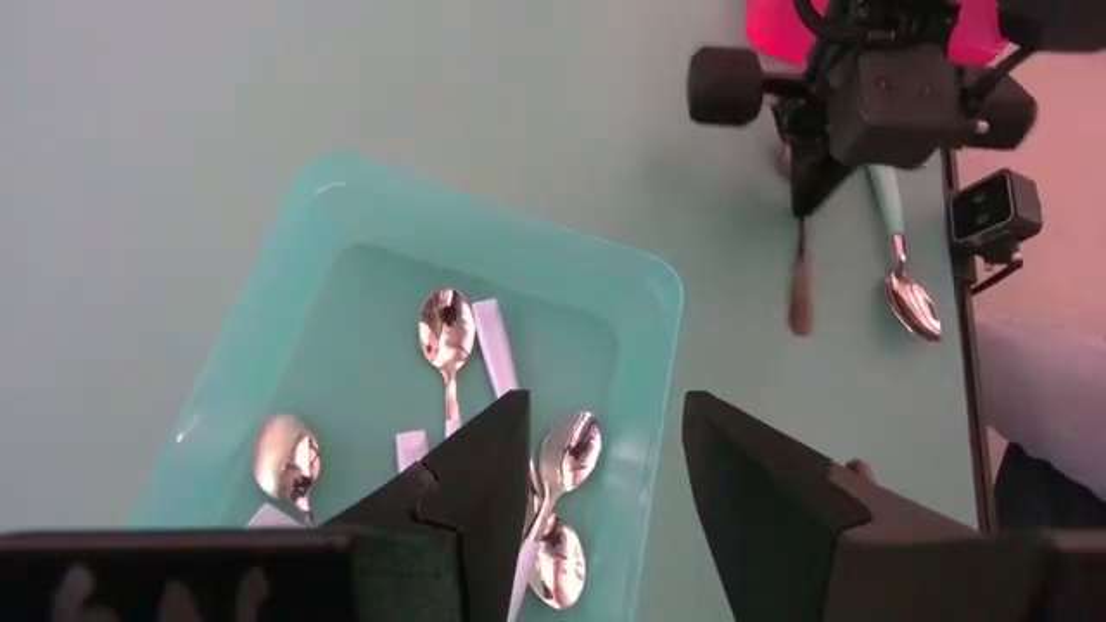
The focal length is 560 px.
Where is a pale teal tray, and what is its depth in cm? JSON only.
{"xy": [377, 239], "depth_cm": 31.0}
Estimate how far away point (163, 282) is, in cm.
27.9
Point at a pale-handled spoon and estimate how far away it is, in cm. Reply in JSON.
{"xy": [286, 451], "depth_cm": 25.9}
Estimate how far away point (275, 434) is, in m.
0.262
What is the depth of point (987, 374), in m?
0.391
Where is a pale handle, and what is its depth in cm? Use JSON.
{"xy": [882, 182], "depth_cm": 41.4}
